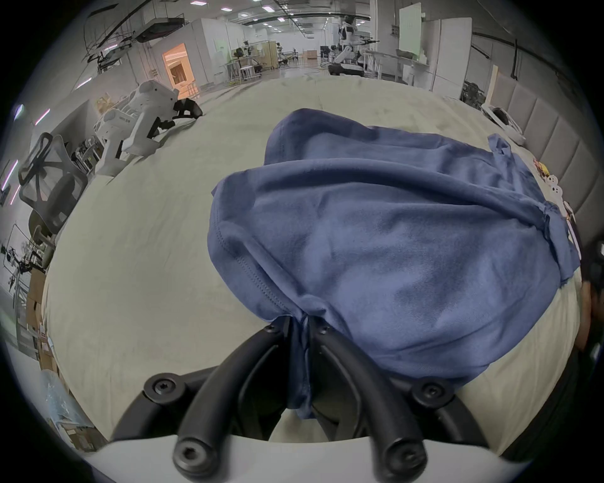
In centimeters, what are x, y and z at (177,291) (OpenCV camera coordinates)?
(-9.1, 3.6, 10.8)

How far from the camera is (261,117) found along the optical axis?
0.254m

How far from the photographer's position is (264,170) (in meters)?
0.133

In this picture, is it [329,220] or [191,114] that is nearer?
[329,220]

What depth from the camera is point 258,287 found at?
0.105 meters

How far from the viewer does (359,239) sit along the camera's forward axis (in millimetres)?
106

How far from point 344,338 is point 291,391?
0.044 metres

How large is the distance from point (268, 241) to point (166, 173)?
22.0 cm

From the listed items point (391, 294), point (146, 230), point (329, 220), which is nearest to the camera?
point (391, 294)

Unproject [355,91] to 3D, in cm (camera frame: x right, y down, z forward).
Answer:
(13.9, -39.0, 34.0)

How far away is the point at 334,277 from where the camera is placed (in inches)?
4.02

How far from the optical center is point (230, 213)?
0.123 meters

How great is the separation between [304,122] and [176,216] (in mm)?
160

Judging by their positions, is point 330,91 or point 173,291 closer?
point 173,291

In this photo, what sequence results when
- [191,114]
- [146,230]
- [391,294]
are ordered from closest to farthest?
[391,294] → [146,230] → [191,114]

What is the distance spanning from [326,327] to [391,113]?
1.181 ft

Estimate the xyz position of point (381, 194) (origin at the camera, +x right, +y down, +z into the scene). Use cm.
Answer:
(6.0, -3.6, 12.4)

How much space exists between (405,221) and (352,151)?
9.7cm

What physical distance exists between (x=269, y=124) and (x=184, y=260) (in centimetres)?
22.9

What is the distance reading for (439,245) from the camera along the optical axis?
0.317 ft

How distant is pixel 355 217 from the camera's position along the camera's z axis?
11.4 cm

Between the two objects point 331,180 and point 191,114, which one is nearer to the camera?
point 331,180

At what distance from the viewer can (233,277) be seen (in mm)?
110
